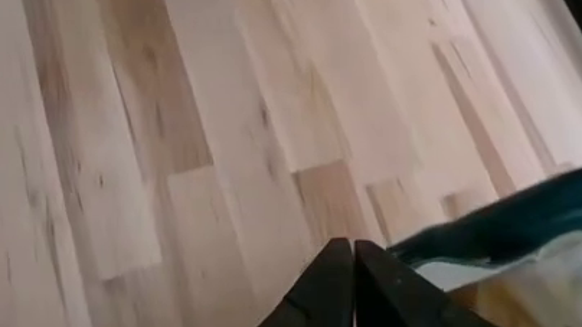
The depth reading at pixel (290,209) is 29.2 cm.
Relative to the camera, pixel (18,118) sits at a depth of 28.7 cm.
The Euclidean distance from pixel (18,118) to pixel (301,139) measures 17.3 cm.
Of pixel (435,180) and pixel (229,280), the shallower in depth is pixel (229,280).
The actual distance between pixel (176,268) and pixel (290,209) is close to 7.6 cm.
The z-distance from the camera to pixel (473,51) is 35.6 cm.
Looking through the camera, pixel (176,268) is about 27.1 cm away.
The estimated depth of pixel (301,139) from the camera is 31.0 cm.
